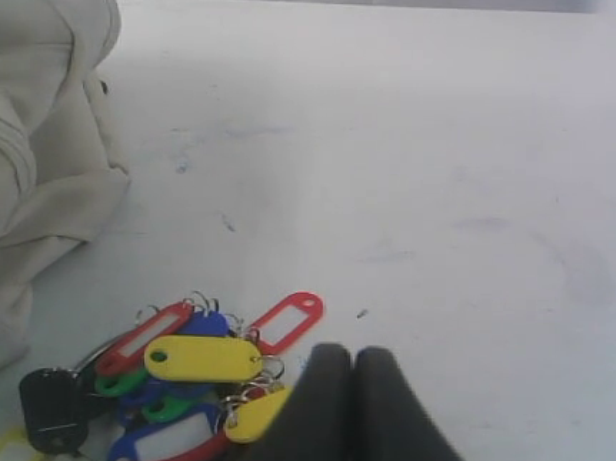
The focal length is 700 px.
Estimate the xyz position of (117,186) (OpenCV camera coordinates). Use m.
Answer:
(-0.112, -0.026, 0.424)

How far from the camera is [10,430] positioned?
1.017ft

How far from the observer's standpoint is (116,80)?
57.6 centimetres

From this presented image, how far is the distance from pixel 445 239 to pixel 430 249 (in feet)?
0.043

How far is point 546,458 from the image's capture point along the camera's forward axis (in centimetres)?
29.1

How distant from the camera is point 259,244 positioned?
1.332 feet

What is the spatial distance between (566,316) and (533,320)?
0.018 meters

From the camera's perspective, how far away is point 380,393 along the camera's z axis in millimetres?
98

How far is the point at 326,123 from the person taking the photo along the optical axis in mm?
519

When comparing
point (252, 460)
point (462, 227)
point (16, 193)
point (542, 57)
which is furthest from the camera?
point (542, 57)

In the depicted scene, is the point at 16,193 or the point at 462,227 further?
the point at 462,227

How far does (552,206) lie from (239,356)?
23.2 centimetres

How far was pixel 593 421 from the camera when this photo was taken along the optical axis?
305mm

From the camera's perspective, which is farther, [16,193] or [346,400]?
[16,193]

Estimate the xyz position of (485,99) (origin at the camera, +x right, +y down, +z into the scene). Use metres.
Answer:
(0.140, -0.104, 0.550)

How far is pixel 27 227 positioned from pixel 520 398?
0.253m

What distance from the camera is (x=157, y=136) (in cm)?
50.5

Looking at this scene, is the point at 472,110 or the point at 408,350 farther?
the point at 472,110

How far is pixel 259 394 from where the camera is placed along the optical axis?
0.301 m

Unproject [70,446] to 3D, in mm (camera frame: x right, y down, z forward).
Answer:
(-94, 86, 291)

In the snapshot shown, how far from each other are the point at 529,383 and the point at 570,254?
10.4 cm

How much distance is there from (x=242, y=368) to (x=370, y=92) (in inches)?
12.47

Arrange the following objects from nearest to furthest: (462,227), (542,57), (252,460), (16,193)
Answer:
(252,460), (16,193), (462,227), (542,57)
